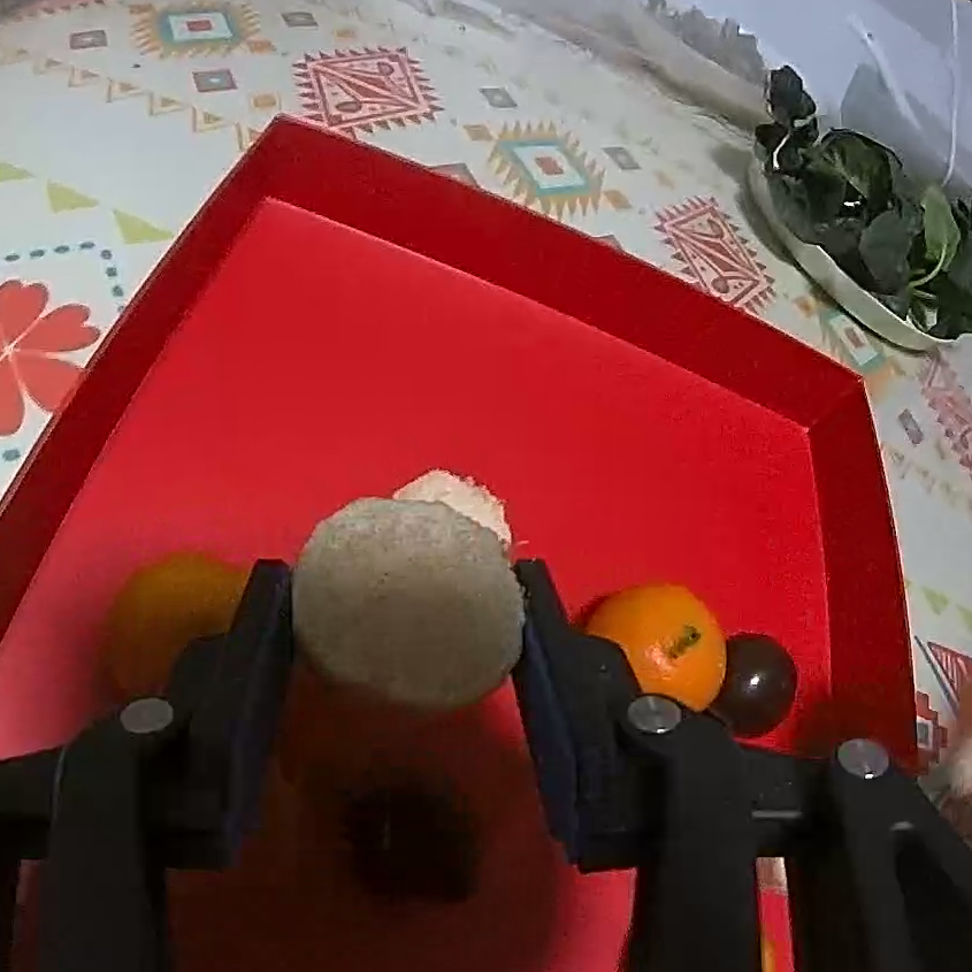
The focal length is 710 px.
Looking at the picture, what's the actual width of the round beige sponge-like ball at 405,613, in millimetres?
33mm
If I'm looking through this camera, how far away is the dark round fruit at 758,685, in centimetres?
15.3cm
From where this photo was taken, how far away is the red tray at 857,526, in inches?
8.0in
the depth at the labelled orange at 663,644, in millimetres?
145mm
